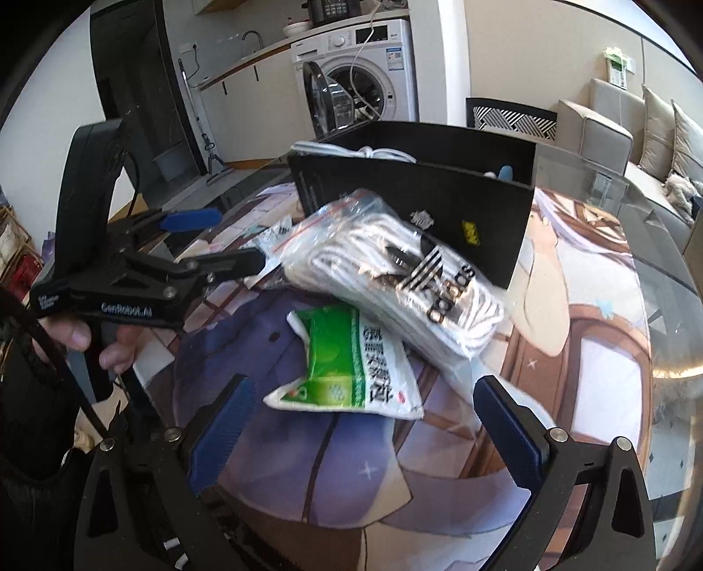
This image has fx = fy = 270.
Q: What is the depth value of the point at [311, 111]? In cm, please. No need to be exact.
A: 108
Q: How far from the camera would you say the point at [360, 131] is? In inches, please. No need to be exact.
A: 9
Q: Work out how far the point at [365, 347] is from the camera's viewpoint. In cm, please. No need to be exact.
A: 13
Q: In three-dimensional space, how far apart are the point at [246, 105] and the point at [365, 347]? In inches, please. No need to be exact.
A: 80
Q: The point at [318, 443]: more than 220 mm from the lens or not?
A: nope
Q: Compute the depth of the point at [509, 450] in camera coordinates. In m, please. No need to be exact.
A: 0.07
